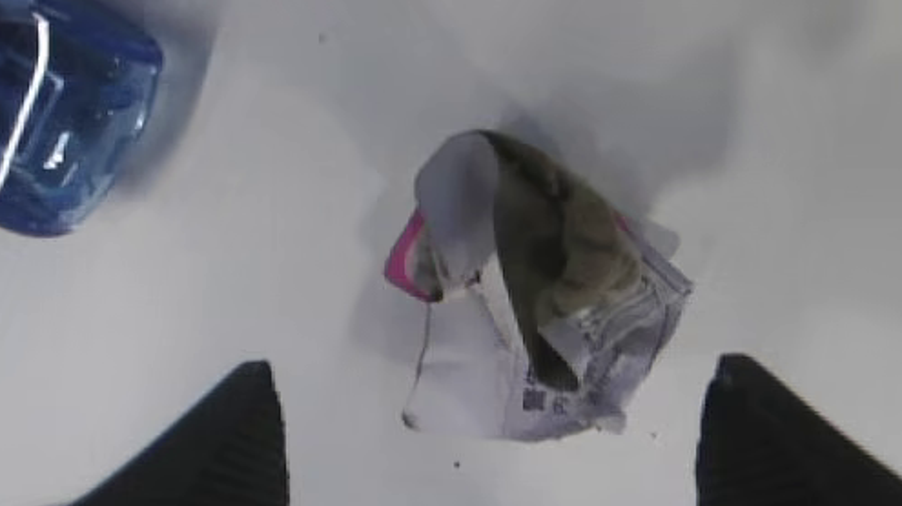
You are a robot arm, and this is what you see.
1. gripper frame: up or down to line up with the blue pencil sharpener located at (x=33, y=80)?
up
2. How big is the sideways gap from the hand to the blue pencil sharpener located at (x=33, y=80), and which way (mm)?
left by 68 millimeters
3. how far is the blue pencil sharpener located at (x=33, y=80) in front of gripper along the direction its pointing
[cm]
3.4 centimeters
